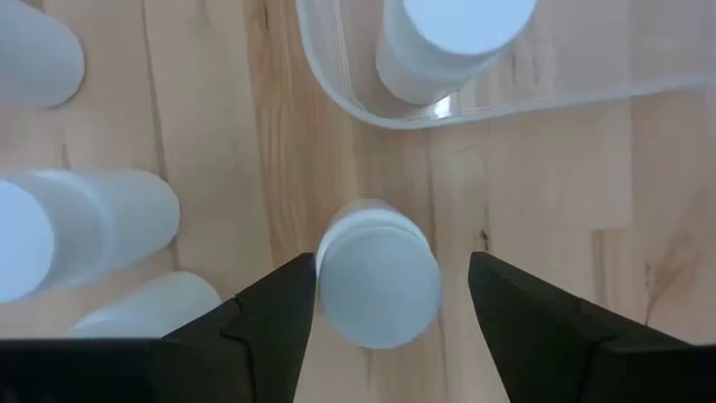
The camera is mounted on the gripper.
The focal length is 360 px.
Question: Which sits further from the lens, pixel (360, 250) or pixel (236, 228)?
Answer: pixel (236, 228)

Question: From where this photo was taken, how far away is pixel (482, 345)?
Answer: about 0.178 m

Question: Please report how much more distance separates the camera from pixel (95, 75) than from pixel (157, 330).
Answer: about 0.039 m

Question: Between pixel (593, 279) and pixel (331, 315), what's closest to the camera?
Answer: pixel (331, 315)

